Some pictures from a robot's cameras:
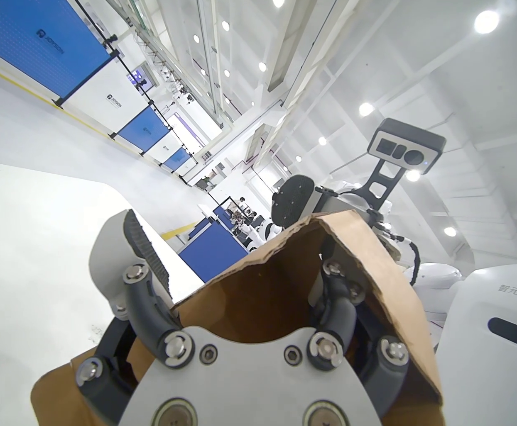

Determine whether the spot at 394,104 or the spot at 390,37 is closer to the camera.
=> spot at 390,37
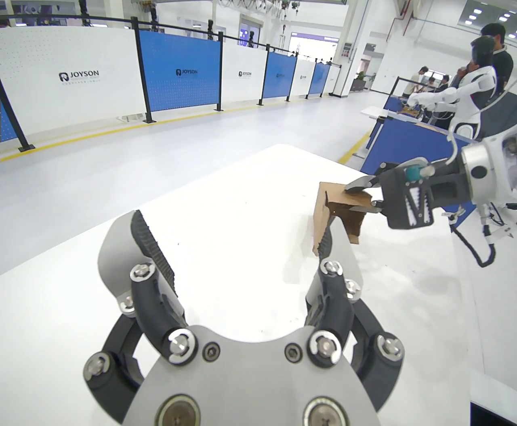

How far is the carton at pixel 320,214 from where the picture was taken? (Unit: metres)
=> 0.33
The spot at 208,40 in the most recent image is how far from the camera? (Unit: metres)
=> 2.62
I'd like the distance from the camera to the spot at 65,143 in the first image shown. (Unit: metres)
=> 2.01
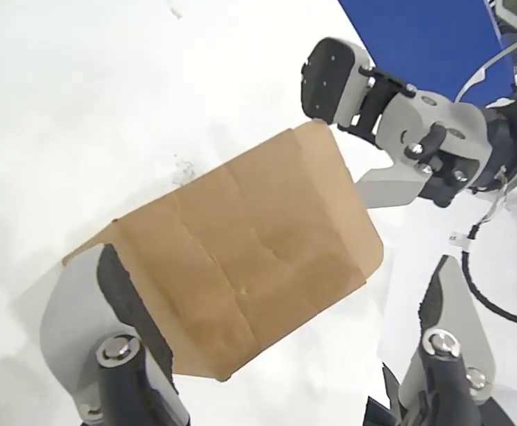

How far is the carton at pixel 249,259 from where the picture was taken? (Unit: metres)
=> 0.14
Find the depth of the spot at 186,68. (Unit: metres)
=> 0.28
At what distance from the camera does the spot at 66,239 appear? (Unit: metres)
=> 0.19
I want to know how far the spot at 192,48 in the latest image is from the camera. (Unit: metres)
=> 0.29
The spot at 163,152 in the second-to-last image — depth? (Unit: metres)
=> 2.05
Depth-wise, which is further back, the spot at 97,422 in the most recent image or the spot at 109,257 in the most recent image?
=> spot at 109,257 in the most recent image
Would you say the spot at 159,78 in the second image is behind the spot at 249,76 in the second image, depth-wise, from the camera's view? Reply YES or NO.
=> NO
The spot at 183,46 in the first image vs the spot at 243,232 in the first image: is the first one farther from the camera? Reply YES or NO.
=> YES
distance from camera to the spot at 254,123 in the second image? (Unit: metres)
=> 3.30
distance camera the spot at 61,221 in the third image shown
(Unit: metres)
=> 0.19
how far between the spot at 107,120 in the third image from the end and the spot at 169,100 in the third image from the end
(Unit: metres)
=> 2.93
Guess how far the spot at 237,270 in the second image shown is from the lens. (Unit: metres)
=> 0.30
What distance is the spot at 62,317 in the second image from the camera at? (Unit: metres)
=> 0.21
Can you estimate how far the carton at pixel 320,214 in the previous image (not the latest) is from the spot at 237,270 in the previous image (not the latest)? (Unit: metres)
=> 0.17
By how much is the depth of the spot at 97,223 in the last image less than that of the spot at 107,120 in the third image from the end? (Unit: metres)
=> 3.16
